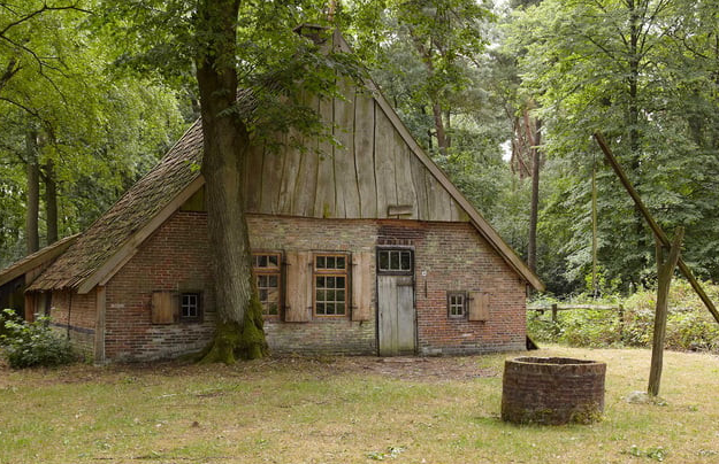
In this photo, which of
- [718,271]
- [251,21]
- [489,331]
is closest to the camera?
[251,21]

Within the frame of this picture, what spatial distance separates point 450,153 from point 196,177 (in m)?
14.9

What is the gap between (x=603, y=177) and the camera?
24768mm

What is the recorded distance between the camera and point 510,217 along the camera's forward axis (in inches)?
1363

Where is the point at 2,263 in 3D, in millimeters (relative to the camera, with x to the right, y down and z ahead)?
(-14415, 1278, 29825)

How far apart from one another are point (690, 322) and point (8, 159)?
25.6 meters

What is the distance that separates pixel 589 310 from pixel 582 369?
1247 centimetres

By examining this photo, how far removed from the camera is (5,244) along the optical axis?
33449 millimetres

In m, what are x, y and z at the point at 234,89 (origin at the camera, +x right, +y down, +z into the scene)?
(-2.46, -2.81, 14.50)

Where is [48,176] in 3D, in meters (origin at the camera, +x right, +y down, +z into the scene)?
(-10.31, -1.85, 24.50)

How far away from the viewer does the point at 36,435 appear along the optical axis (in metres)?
8.37

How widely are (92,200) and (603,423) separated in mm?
23028

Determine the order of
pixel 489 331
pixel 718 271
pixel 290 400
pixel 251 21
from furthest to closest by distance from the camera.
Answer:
pixel 718 271 → pixel 489 331 → pixel 251 21 → pixel 290 400

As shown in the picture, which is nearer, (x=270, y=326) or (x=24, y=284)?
(x=270, y=326)

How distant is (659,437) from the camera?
8.22 meters

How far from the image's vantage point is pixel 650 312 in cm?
1895

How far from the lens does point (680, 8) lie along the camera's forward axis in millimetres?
23559

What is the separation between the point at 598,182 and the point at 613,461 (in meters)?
19.1

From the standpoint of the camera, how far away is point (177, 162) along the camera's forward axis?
17.9 m

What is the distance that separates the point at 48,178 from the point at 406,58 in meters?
12.8

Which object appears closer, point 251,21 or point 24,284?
point 251,21

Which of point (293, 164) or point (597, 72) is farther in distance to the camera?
point (597, 72)

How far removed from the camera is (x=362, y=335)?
1626 centimetres
